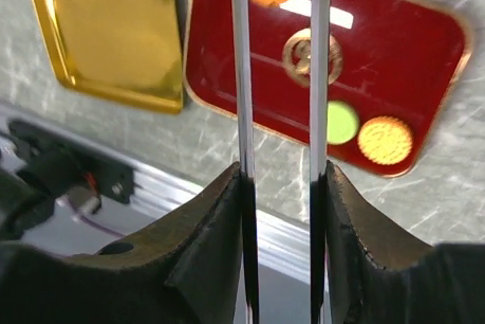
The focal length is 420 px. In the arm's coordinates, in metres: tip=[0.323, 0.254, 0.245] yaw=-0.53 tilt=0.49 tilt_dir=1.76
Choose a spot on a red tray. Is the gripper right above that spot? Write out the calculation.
Red tray: at (405, 47)
Where the gripper would land: (389, 12)
Error right in the picture ≈ 0.016 m
Error up in the picture ≈ -0.028 m
Picture right, in the arm's axes = (cos(yaw), sin(yaw)) = (cos(-0.53), sin(-0.53)) = (0.863, -0.506)
Picture up, in the arm's axes = (-sin(yaw), cos(yaw)) = (0.506, 0.863)
Move = error right · picture right + error up · picture up = 0.016 · (0.863, -0.506) + (-0.028) · (0.506, 0.863) = (0.000, -0.032) m
New position = tip + move = (0.323, 0.254) + (0.000, -0.032) = (0.323, 0.222) m
Distance to move = √(0.000² + (-0.032)²) = 0.032 m
Lined up (within 0.02 m)? 0.032 ≥ 0.02, so no
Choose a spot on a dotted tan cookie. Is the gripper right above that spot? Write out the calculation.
Dotted tan cookie: at (384, 138)
Where the gripper would land: (389, 12)
Error right in the picture ≈ 0.008 m
Error up in the picture ≈ -0.112 m
Picture right, in the arm's axes = (cos(yaw), sin(yaw)) = (cos(-0.53), sin(-0.53)) = (0.863, -0.506)
Picture up, in the arm's axes = (-sin(yaw), cos(yaw)) = (0.506, 0.863)
Move = error right · picture right + error up · picture up = 0.008 · (0.863, -0.506) + (-0.112) · (0.506, 0.863) = (-0.050, -0.101) m
New position = tip + move = (0.323, 0.254) + (-0.050, -0.101) = (0.273, 0.153) m
Distance to move = √((-0.050)² + (-0.101)²) = 0.113 m
Lined up (within 0.02 m)? 0.113 ≥ 0.02, so no
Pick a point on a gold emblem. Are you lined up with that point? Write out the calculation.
Gold emblem: at (297, 48)
Where the gripper would land: (389, 12)
Error right in the picture ≈ -0.079 m
Error up in the picture ≈ -0.039 m
Picture right, in the arm's axes = (cos(yaw), sin(yaw)) = (cos(-0.53), sin(-0.53)) = (0.863, -0.506)
Picture up, in the arm's axes = (-sin(yaw), cos(yaw)) = (0.506, 0.863)
Move = error right · picture right + error up · picture up = -0.079 · (0.863, -0.506) + (-0.039) · (0.506, 0.863) = (-0.088, 0.006) m
New position = tip + move = (0.323, 0.254) + (-0.088, 0.006) = (0.235, 0.260) m
Distance to move = √((-0.088)² + 0.006²) = 0.088 m
Lined up (within 0.02 m)? 0.088 ≥ 0.02, so no
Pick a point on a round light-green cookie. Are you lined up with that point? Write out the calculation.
Round light-green cookie: at (341, 117)
Where the gripper would land: (389, 12)
Error right in the picture ≈ -0.033 m
Error up in the picture ≈ -0.099 m
Picture right, in the arm's axes = (cos(yaw), sin(yaw)) = (cos(-0.53), sin(-0.53)) = (0.863, -0.506)
Picture up, in the arm's axes = (-sin(yaw), cos(yaw)) = (0.506, 0.863)
Move = error right · picture right + error up · picture up = -0.033 · (0.863, -0.506) + (-0.099) · (0.506, 0.863) = (-0.079, -0.069) m
New position = tip + move = (0.323, 0.254) + (-0.079, -0.069) = (0.244, 0.185) m
Distance to move = √((-0.079)² + (-0.069)²) = 0.105 m
Lined up (within 0.02 m)? 0.105 ≥ 0.02, so no
